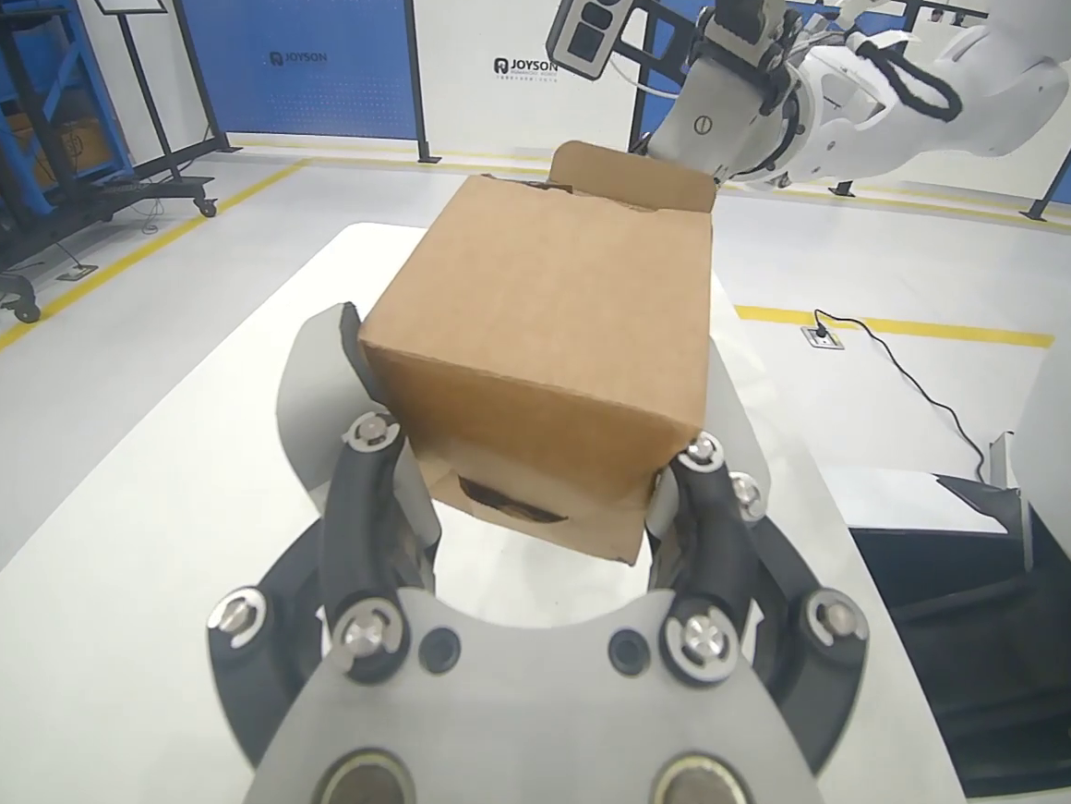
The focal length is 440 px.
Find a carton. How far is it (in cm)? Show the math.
Position in the image: (548, 324)
Endpoints: (389, 284), (705, 384)
Apparent size = √((705 - 389)² + (384 - 284)²) = 331 px
True size ≈ 7.5 cm
Distance from the camera = focal length × true size / apparent size = 440 × 7.5 / 331 = 10.0 cm
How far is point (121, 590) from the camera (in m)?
0.26
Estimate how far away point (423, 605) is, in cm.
6.4
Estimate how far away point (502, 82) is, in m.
2.79
